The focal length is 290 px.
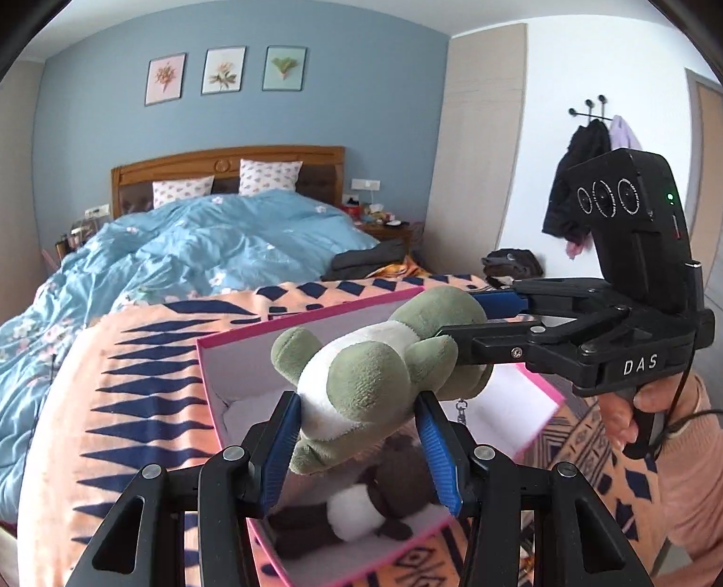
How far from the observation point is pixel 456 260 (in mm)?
2276

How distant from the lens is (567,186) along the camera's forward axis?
1.115m

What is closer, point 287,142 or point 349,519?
point 349,519

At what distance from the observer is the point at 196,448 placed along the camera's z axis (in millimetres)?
234

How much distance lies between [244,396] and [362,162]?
2.183 metres

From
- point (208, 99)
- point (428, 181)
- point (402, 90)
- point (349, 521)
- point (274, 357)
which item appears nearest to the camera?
point (274, 357)

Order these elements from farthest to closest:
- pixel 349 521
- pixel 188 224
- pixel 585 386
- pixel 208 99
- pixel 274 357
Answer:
1. pixel 208 99
2. pixel 188 224
3. pixel 349 521
4. pixel 274 357
5. pixel 585 386

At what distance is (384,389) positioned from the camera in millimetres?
93

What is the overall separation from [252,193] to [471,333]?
184.6 centimetres

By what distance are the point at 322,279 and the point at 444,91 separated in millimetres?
2258

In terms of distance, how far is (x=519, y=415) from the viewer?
274 millimetres

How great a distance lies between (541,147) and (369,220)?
4.491ft

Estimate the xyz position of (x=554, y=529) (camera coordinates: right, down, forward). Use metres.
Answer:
(0.045, 0.052, 0.038)

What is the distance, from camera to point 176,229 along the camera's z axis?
1109mm

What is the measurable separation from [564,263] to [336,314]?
5.322 ft

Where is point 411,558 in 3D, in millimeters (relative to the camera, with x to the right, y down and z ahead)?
(45, 230, 173)

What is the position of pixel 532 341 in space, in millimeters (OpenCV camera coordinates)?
(69, 18, 102)

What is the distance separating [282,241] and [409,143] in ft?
5.299

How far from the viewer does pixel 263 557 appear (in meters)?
0.157

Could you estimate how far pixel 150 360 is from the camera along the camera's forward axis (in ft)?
1.118

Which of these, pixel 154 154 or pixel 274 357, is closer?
pixel 274 357

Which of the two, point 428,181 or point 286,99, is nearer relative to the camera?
point 286,99

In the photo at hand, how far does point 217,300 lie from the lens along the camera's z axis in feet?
1.678
